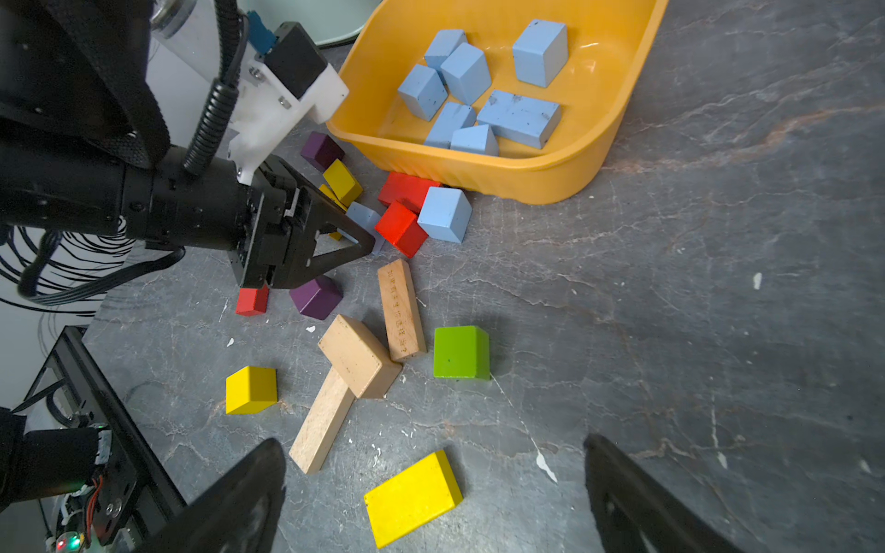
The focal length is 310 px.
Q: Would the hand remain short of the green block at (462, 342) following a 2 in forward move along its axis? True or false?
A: true
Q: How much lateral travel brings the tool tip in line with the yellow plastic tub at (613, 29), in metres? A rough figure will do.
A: right: 0.13 m
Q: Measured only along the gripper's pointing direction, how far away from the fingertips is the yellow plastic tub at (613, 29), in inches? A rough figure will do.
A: approx. 9 in
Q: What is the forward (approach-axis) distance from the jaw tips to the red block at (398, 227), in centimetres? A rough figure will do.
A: approx. 18 cm
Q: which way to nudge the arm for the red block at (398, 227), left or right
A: left
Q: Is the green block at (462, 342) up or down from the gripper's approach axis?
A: down
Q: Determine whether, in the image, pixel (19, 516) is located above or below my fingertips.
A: below
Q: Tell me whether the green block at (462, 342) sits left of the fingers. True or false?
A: false
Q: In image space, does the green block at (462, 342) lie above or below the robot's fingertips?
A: above
